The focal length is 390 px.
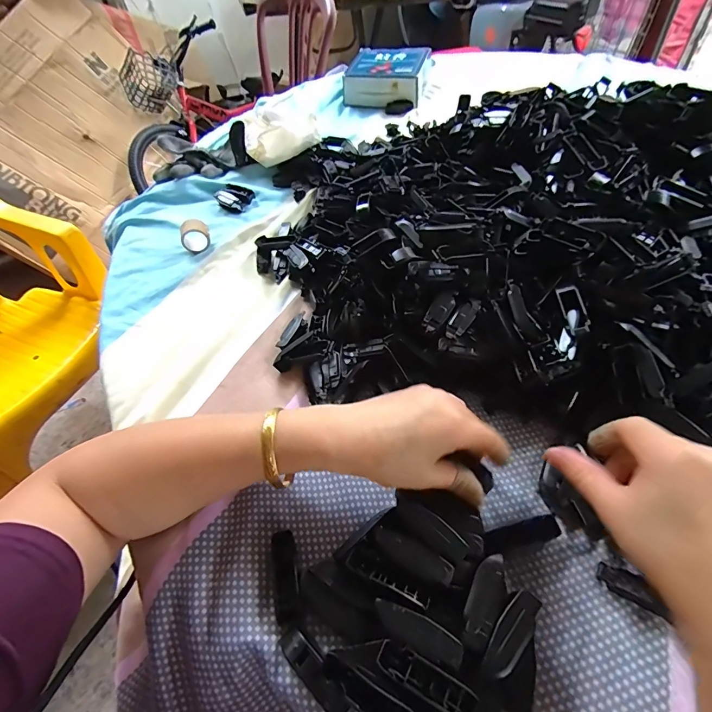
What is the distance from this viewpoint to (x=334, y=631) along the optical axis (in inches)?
10.09

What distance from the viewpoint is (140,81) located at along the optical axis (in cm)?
179.5

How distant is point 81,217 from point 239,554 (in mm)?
1986

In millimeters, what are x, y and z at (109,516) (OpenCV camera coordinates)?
(-167, 109, 265)

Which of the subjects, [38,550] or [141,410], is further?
[141,410]

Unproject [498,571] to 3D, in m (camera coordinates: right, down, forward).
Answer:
(0.090, 0.136, 0.247)

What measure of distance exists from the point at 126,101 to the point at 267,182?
1.937 m

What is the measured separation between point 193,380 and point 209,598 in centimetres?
19.1

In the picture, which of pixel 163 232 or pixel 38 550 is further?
pixel 163 232

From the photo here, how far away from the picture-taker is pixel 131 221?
55.9 cm

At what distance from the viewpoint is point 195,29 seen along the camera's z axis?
187.3 cm

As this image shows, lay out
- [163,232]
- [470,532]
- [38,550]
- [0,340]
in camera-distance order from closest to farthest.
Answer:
[38,550]
[470,532]
[163,232]
[0,340]

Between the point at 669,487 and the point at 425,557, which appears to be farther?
the point at 425,557

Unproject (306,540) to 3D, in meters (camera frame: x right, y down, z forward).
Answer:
(-0.037, 0.138, 0.293)

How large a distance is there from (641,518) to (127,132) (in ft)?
7.542

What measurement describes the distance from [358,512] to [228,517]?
0.100 meters

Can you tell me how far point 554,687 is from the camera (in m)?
0.237

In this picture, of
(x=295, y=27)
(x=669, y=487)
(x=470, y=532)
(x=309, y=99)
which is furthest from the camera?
(x=295, y=27)

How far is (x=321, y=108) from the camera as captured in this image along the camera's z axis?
726 millimetres

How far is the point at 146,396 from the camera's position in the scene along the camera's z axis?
37.5 cm

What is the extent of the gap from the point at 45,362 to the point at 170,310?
83.0cm

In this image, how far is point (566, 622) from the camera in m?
0.256

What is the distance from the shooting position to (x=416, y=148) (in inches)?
19.27
